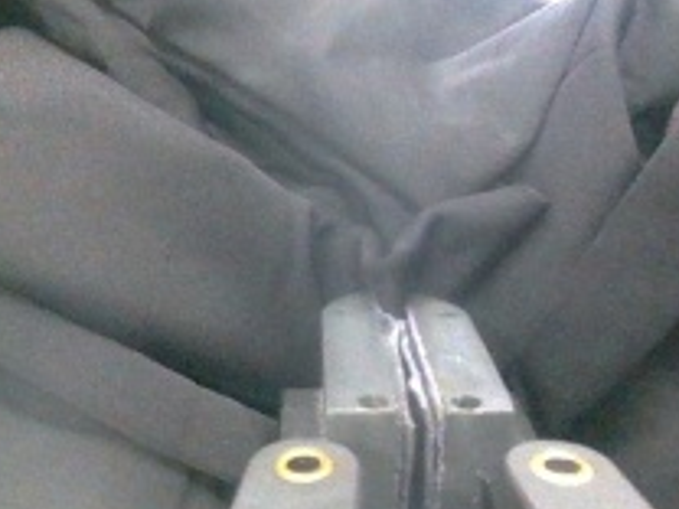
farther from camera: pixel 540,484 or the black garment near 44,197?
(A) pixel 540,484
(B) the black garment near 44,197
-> B
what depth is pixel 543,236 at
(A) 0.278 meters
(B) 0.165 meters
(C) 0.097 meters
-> B
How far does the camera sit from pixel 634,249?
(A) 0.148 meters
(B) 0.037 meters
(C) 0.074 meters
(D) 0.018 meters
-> A
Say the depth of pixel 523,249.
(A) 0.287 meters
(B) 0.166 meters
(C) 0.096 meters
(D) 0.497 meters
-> B
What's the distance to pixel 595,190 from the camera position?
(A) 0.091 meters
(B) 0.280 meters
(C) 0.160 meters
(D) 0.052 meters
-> C
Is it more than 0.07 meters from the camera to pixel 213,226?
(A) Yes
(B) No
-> A
